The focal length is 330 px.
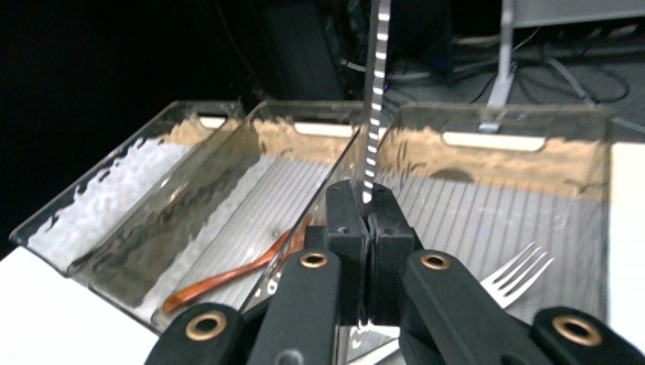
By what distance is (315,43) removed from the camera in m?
1.188

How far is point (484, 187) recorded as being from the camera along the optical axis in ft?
0.998

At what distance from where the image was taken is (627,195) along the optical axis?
25.8 centimetres

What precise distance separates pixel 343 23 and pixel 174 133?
102.5 cm

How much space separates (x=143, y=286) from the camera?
0.339 metres

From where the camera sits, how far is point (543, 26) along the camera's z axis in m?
1.586

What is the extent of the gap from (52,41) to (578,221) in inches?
34.46

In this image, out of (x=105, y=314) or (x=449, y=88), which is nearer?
(x=105, y=314)

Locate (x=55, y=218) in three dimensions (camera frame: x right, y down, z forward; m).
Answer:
(-0.315, 0.042, 0.387)

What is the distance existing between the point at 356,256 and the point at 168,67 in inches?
38.05

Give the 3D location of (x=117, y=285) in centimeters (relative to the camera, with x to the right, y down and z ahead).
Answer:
(-19.8, 10.0, 31.8)

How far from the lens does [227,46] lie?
1.096m

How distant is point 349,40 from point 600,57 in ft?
3.544

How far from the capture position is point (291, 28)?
3.815ft

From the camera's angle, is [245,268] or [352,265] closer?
[352,265]

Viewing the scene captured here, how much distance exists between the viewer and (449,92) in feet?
4.903

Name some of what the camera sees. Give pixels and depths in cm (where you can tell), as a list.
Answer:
- brown spoon (228, 277): 31.5 cm
- metal fork (522, 269): 24.1 cm
- slim metal utensil (374, 92)

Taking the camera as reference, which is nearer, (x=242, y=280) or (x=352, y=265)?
(x=352, y=265)
